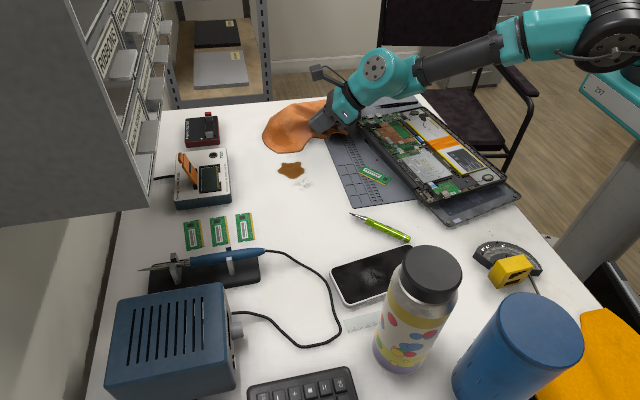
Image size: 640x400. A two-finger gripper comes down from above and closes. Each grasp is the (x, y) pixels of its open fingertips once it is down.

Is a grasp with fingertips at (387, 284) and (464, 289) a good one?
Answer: Yes

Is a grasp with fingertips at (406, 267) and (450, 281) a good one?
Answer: No

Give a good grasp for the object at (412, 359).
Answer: [[385, 268], [466, 306]]

